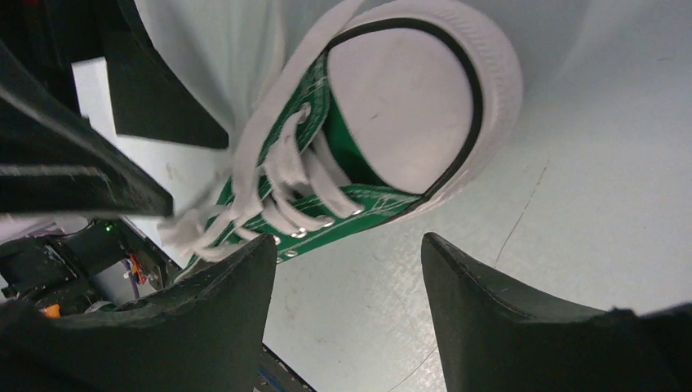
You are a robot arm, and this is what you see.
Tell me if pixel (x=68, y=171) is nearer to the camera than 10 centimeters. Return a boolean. False
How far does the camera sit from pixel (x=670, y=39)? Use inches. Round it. 4 inches.
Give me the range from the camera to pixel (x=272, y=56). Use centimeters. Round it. 20 centimeters.
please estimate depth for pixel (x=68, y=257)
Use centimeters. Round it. 45 centimeters.
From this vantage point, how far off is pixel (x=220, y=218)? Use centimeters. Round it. 18 centimeters.
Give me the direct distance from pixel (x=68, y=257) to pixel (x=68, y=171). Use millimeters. 390 millimeters.
